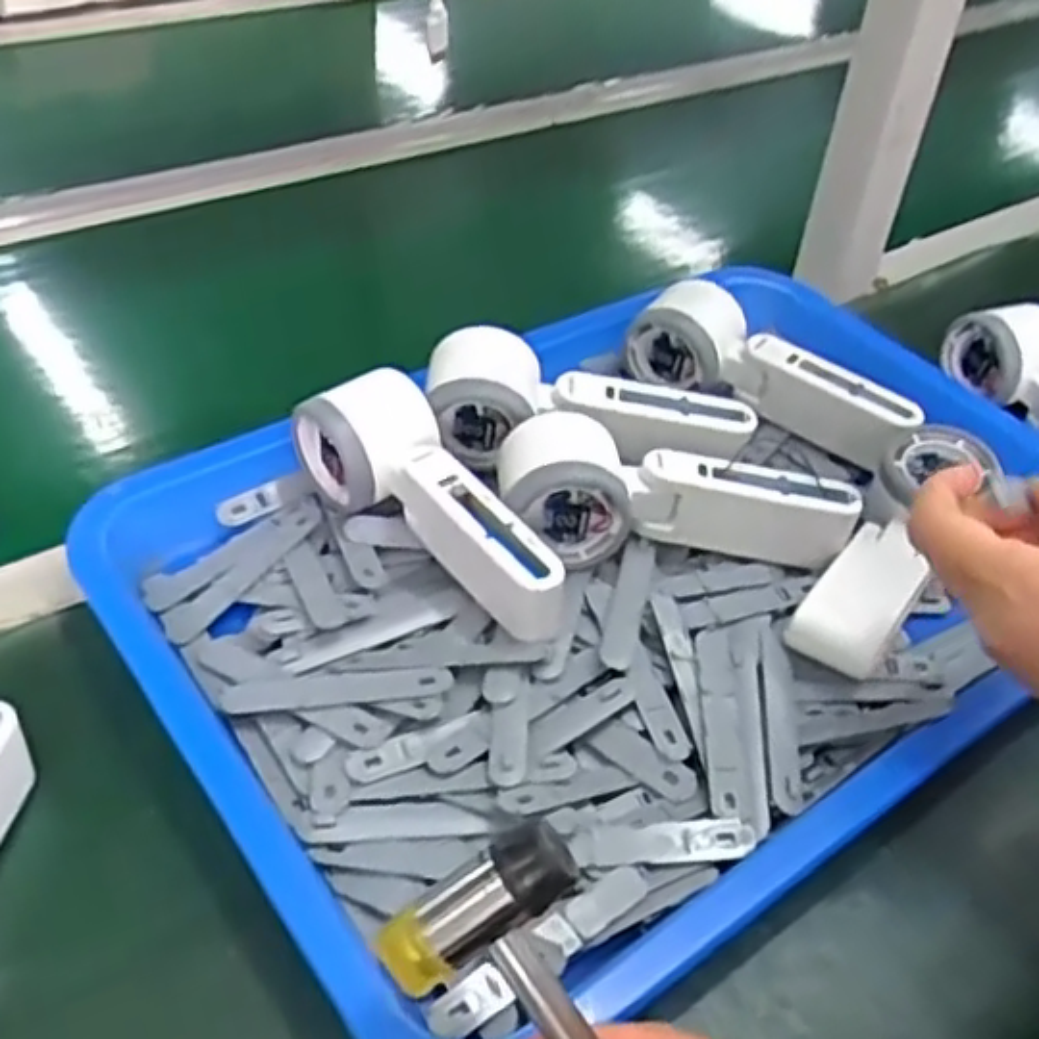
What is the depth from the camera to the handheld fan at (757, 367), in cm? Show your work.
Edge pixels: (638, 315), (919, 427)
Physical size across the view ~ 16.6 cm
Apparent size = sqrt((919 - 638)**2 + (427 - 315)**2) = 302 px
Focal length ~ 1100 px
Distance from the camera = focal length * physical size / apparent size = 1100 * 16.6 / 302 = 60.5 cm
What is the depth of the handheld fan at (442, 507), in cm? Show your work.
Edge pixels: (330, 388), (540, 643)
Physical size across the view ~ 15.0 cm
Apparent size = sqrt((540 - 330)**2 + (643 - 388)**2) = 330 px
Distance from the camera = focal length * physical size / apparent size = 1100 * 15.0 / 330 = 50.0 cm
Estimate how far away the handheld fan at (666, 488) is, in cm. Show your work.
Edge pixels: (496, 463), (838, 552)
Physical size across the view ~ 16.6 cm
Apparent size = sqrt((838 - 496)**2 + (552 - 463)**2) = 353 px
Distance from the camera = focal length * physical size / apparent size = 1100 * 16.6 / 353 = 51.7 cm
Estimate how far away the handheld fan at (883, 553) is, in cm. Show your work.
Edge pixels: (985, 447), (799, 654)
Physical size across the view ~ 13.1 cm
Apparent size = sqrt((985 - 799)**2 + (654 - 447)**2) = 278 px
Distance from the camera = focal length * physical size / apparent size = 1100 * 13.1 / 278 = 51.8 cm
